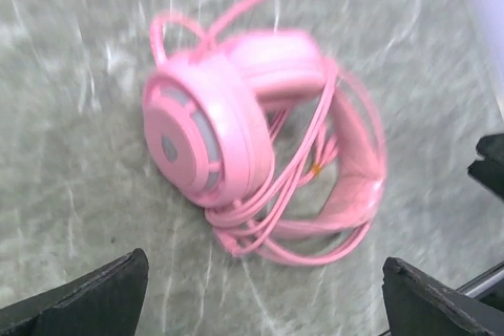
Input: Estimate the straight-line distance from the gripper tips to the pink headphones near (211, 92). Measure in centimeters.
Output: 13.0
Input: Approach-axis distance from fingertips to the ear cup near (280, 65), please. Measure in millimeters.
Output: 170
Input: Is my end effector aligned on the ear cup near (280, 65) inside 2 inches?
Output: Yes.
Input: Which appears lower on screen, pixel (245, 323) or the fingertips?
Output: Pixel (245, 323).
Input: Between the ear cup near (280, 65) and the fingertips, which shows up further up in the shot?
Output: The ear cup near (280, 65).
